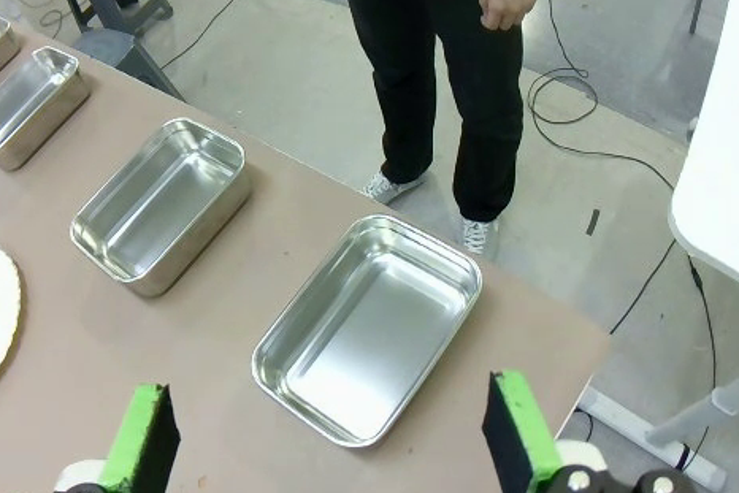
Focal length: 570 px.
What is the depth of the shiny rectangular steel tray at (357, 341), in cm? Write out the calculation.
True span ≈ 13.2 cm
Edges: (307, 281), (429, 370)
Apparent span = √((429 - 307)² + (370 - 281)²) = 151 px
Distance = focal length · true span / apparent span = 570 · 13.2 / 151 = 49.8 cm
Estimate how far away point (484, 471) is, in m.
0.422
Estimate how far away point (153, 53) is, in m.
2.307
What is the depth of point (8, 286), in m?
0.611
